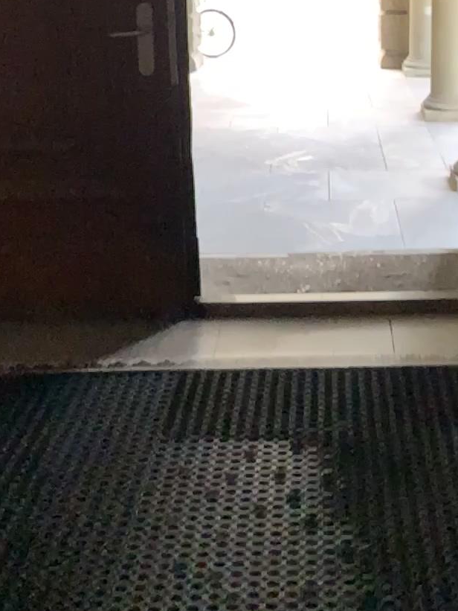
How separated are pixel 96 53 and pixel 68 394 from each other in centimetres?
116

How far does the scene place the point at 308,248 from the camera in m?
4.63

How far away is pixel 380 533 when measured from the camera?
2.86 meters

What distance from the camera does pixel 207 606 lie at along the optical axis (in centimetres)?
263

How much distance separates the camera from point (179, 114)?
4.21 m

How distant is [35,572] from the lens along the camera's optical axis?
2791 mm

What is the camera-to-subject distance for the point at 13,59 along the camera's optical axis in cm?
408

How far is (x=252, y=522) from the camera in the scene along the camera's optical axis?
9.66ft

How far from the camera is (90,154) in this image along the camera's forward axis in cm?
415

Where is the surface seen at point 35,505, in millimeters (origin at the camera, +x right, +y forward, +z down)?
(-476, 3072, 489)

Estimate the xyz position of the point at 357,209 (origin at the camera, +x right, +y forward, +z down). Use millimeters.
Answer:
(527, 4825, -388)

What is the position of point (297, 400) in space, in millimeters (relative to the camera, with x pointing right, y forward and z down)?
(206, 3631, 282)

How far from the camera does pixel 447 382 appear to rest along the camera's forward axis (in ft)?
12.1
